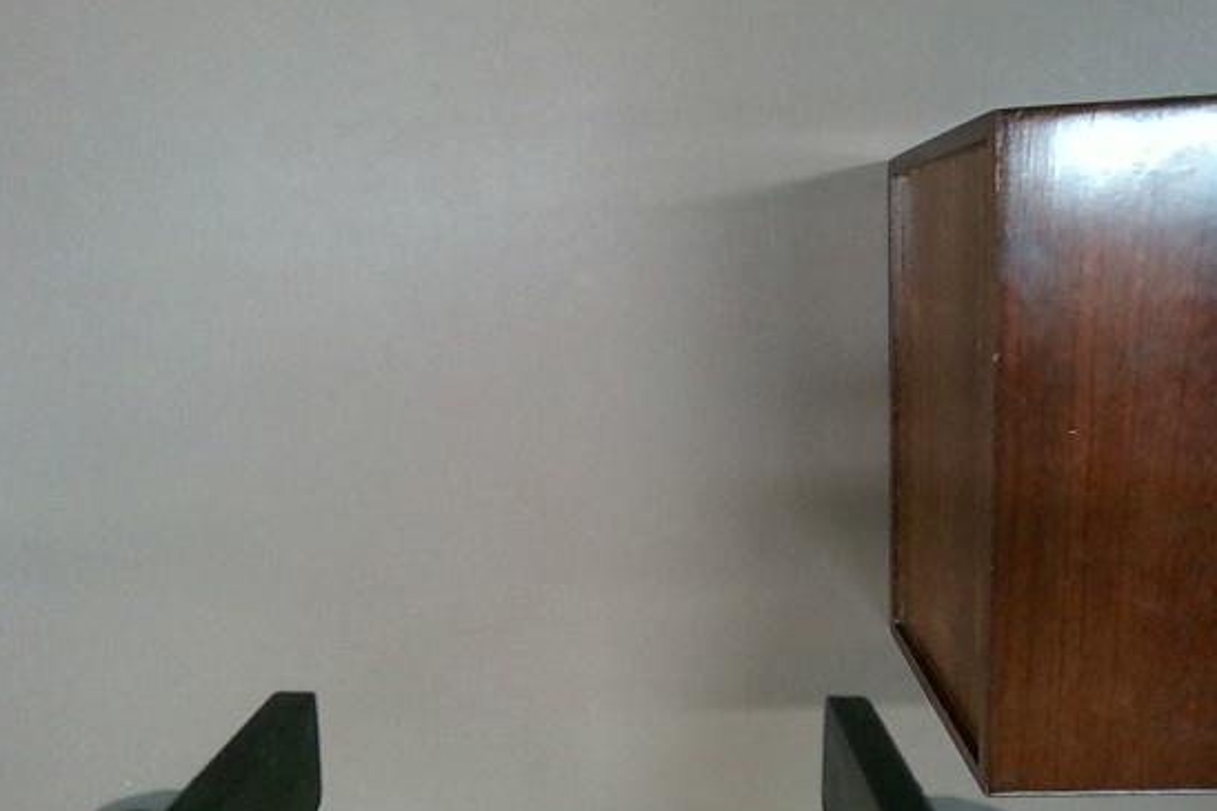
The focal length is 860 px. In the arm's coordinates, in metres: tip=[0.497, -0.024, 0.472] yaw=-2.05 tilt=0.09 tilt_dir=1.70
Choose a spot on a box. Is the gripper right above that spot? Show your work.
Box: at (1118, 443)
Where the gripper would land: (657, 411)
Offset right in the image ≈ 0.229 m
Offset up in the image ≈ 0.010 m, after correcting for the viewing angle (in raw pixels, the point is below the landing spot)
Image right, in the arm's axes = (cos(yaw), sin(yaw)) = (cos(-2.05), sin(-2.05)) = (-0.461, -0.887)
Image up, in the arm's axes = (-sin(yaw), cos(yaw)) = (0.887, -0.461)
Move = offset right * image right + offset up * image up = 0.229 * (-0.461, -0.887) + 0.010 * (0.887, -0.461) = (-0.097, -0.208) m
Target = tip + move = (0.497, -0.024) + (-0.097, -0.208) = (0.400, -0.232) m
Length of the move = sqrt((-0.097)^2 + (-0.208)^2) = 0.230 m
Lined up (within 0.02 m)? 0.230 >= 0.02, so no
